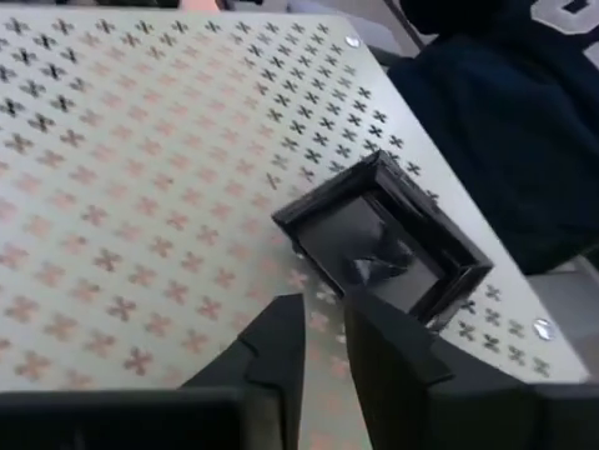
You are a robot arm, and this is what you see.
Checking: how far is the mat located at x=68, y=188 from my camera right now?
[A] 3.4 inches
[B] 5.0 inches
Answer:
[B] 5.0 inches
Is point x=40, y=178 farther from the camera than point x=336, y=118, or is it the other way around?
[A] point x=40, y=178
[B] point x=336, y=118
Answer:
[B] point x=336, y=118
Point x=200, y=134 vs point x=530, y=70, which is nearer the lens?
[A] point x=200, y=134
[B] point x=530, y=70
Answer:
[A] point x=200, y=134
